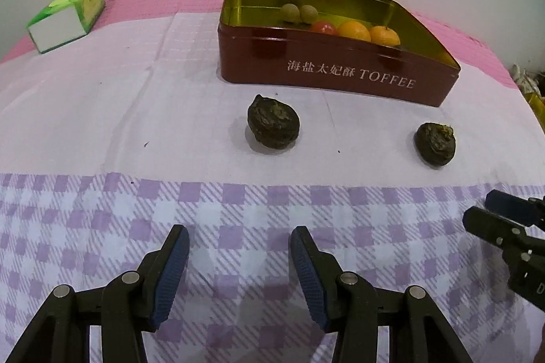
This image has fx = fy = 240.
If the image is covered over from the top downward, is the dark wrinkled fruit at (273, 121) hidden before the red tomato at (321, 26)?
No.

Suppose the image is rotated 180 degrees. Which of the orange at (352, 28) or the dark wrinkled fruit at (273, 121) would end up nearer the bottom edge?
The orange.

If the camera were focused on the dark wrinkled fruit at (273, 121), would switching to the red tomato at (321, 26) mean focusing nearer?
No.

